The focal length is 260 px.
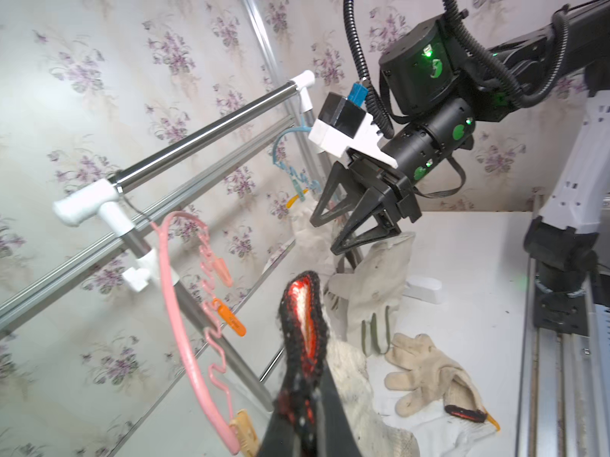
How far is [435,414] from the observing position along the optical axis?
41.7 cm

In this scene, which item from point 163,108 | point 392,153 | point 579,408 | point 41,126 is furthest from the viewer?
point 163,108

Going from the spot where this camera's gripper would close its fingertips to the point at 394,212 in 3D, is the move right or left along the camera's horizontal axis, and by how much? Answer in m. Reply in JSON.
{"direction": "right", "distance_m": 0.091}

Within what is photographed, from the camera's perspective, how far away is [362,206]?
0.264 metres

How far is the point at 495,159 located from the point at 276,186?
2.355 feet

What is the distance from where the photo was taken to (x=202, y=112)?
2.578ft

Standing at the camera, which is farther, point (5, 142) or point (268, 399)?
point (5, 142)

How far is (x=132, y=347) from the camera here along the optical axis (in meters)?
0.673

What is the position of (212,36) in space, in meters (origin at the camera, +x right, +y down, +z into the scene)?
(-0.284, -0.556, 0.789)

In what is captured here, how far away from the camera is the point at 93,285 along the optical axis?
0.614 metres

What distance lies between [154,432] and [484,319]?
763 mm

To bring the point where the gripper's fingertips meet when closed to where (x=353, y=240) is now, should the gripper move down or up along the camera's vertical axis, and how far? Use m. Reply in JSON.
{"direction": "up", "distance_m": 0.037}

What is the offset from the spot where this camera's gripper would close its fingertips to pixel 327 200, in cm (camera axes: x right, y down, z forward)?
(2.6, -8.1, 21.2)

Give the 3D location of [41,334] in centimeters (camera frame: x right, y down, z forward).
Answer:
(-54.7, 20.7, 54.5)

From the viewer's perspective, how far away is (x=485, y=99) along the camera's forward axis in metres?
0.260

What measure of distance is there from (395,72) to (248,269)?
31.14 inches

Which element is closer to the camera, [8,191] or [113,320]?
[8,191]

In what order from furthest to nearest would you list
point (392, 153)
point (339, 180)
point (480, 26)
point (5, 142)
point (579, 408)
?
point (480, 26) → point (5, 142) → point (579, 408) → point (339, 180) → point (392, 153)

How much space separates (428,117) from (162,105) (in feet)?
2.337

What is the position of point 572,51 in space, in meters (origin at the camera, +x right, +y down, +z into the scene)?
(0.262, -0.161, 0.243)

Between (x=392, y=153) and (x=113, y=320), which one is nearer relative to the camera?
(x=392, y=153)

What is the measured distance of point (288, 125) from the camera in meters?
0.991

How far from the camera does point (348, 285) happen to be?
0.503m

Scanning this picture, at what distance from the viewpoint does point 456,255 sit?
0.661m

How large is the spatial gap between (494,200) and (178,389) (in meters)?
1.036

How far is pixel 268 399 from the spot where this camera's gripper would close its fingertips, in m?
0.446

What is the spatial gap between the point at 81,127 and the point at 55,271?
30.0 cm
